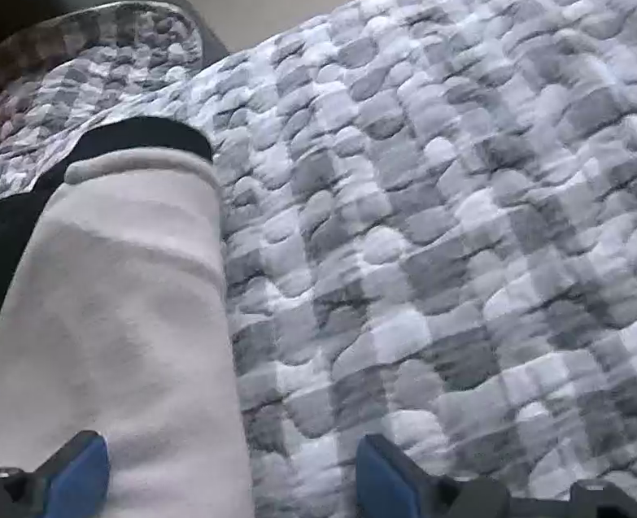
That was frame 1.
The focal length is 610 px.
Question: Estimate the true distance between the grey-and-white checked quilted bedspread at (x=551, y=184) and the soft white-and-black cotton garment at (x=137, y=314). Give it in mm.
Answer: 135 mm

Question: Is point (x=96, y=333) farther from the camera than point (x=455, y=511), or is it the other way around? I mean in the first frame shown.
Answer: Point (x=96, y=333)

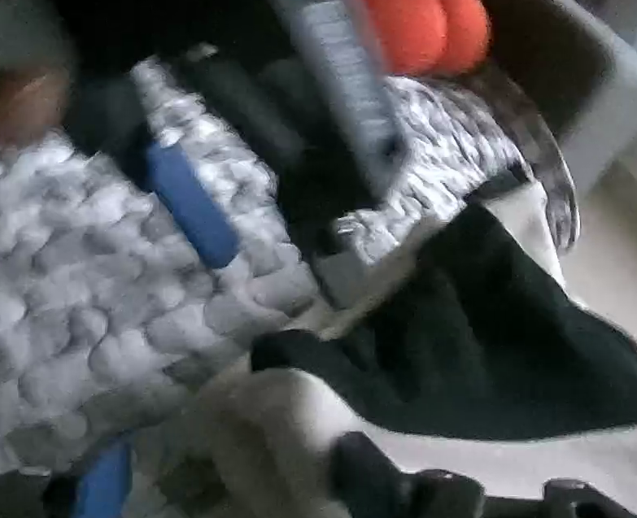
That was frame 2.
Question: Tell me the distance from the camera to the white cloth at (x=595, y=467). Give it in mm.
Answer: 203 mm

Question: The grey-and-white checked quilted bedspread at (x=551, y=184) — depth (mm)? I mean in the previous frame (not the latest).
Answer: 180 mm

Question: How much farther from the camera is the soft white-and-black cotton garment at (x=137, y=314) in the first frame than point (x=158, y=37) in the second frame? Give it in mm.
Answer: 52 mm

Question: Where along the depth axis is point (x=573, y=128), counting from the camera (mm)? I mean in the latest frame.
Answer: 572 mm

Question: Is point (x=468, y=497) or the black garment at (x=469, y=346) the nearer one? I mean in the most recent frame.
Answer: Point (x=468, y=497)

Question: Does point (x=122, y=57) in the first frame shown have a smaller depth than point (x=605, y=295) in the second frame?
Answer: Yes

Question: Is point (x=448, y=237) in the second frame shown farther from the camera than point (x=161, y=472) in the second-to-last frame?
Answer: Yes

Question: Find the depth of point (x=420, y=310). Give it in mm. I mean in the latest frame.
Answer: 220 mm

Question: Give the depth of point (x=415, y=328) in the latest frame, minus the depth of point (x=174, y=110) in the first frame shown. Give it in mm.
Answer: -103 mm

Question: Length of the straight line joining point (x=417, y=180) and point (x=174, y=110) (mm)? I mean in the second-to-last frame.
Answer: 167 mm

